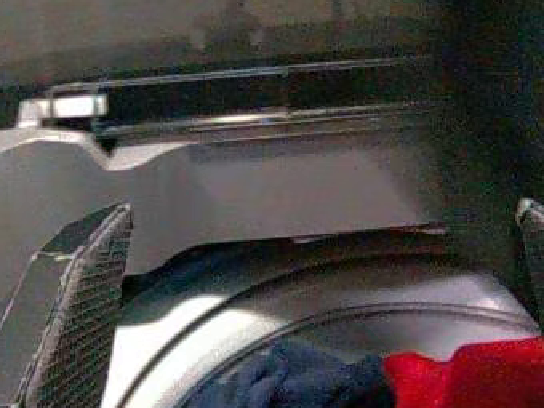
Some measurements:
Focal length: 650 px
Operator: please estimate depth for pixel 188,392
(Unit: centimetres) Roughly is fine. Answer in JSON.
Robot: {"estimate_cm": 41}
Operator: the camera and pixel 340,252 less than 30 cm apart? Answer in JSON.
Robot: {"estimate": false}
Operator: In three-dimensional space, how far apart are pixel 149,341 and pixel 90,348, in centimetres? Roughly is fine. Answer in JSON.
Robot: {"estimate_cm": 32}
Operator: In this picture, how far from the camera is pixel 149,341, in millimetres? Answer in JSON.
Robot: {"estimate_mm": 399}
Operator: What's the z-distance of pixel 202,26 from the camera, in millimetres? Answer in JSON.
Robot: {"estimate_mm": 353}
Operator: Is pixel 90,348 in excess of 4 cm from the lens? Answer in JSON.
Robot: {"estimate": true}
